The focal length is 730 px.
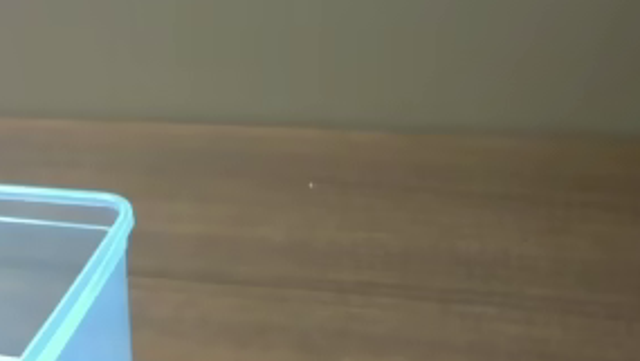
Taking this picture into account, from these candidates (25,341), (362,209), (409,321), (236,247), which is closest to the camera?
(25,341)

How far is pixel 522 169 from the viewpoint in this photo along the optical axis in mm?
561

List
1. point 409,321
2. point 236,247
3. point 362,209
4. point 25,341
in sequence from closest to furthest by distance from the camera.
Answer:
1. point 25,341
2. point 409,321
3. point 236,247
4. point 362,209

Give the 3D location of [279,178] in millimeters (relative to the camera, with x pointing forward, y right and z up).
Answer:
(547, -31, 2)

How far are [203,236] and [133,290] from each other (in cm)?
6.7

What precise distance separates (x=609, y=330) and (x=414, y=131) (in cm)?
26.8

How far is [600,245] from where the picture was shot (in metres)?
0.467

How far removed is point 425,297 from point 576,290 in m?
0.088

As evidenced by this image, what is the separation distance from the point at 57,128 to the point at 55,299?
1.028ft

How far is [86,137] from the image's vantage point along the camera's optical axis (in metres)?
0.615

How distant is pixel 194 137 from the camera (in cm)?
61.3

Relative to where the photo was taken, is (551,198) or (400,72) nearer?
(551,198)

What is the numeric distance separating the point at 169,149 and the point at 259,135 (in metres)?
0.075

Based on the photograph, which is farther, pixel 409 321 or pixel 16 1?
pixel 16 1

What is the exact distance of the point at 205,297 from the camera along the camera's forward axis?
0.420m

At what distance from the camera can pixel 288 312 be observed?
40.8cm

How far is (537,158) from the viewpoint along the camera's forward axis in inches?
22.69

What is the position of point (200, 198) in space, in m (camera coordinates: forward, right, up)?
(0.520, -0.085, -0.012)

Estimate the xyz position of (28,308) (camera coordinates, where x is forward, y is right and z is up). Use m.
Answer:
(0.357, -0.143, -0.063)

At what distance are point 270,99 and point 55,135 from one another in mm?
187

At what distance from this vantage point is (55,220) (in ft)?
1.081

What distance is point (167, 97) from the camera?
25.31 inches
